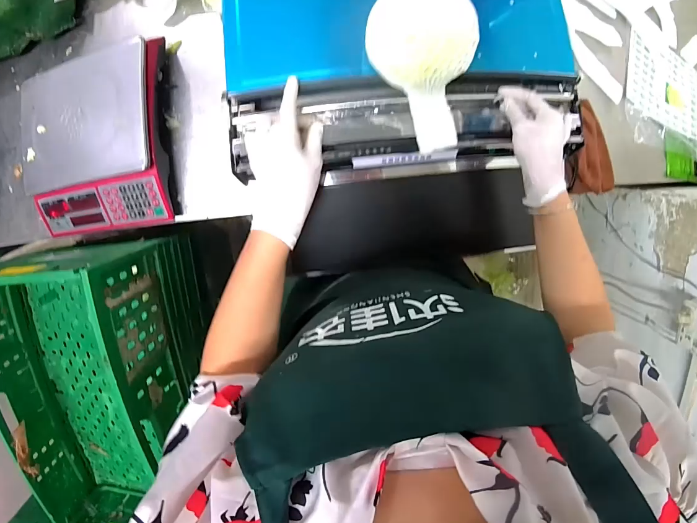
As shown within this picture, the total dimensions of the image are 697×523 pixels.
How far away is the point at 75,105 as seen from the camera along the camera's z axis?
18.16 inches

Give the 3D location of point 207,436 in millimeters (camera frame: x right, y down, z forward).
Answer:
(-107, 136, 258)

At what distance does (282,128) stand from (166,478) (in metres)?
0.35

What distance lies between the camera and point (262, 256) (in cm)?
39.5

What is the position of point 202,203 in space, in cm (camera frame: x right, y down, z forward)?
(-25.4, -9.8, 62.8)

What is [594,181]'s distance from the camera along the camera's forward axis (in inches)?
23.26

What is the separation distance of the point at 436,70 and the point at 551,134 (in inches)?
5.78

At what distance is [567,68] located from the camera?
1.375ft

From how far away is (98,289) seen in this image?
1.251 feet

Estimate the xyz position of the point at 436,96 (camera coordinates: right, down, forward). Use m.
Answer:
(0.100, -0.183, 0.392)

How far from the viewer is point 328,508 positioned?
0.610ft

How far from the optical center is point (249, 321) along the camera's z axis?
39.0cm

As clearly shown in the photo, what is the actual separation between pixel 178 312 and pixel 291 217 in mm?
339

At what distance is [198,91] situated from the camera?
0.57 meters

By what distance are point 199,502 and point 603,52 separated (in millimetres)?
901

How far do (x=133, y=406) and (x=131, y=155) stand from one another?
0.36 m

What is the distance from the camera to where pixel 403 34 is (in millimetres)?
321

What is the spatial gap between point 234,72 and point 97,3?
46.2 centimetres
